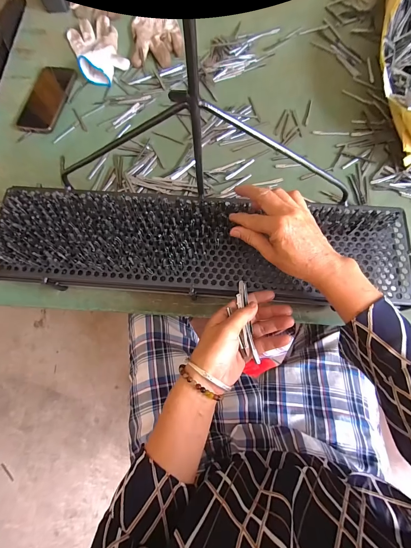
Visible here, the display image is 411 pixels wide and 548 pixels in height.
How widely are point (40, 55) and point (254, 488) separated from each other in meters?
0.90

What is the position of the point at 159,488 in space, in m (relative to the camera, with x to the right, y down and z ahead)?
(-0.047, 0.220, 0.270)

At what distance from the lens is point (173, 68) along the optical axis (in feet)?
1.84

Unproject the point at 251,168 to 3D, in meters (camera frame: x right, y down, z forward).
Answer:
(0.086, -0.197, 0.491)

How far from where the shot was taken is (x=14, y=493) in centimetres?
90.8

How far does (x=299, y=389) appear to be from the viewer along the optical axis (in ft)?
1.42

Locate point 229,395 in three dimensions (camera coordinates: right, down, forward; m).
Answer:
(0.039, 0.198, 0.430)

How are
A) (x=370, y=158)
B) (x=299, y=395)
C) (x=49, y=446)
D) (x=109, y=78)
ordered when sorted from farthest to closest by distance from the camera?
(x=49, y=446) → (x=109, y=78) → (x=370, y=158) → (x=299, y=395)

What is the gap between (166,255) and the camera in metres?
0.37

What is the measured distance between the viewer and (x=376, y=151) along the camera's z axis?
0.49 metres

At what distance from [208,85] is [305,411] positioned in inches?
25.06

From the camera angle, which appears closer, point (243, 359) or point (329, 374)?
point (243, 359)

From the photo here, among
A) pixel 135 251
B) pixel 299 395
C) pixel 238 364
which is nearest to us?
pixel 238 364

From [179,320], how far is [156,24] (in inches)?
26.36

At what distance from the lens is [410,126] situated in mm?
450

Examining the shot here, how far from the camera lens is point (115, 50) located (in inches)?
22.00

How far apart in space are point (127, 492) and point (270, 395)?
24.4 cm

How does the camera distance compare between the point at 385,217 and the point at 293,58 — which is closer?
the point at 385,217

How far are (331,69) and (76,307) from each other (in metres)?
0.69

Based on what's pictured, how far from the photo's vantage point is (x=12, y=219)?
0.38m

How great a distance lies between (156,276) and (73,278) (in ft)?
0.39

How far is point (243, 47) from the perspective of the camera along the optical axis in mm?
569
